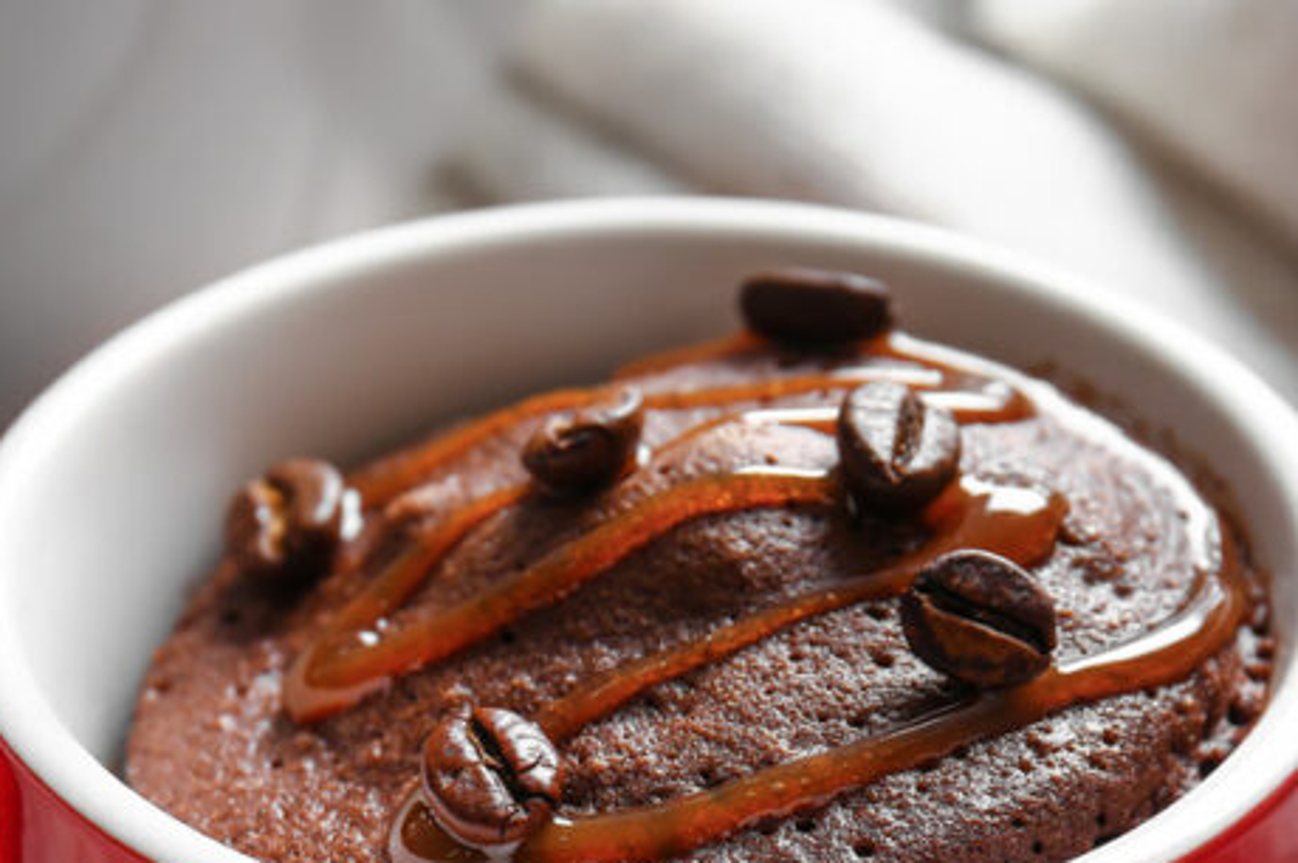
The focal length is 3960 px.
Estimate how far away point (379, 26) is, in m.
0.350
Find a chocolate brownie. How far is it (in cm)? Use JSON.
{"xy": [718, 638], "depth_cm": 26.4}
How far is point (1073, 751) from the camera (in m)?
0.259
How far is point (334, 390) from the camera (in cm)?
30.0
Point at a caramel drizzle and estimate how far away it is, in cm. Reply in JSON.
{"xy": [656, 514], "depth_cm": 26.9}
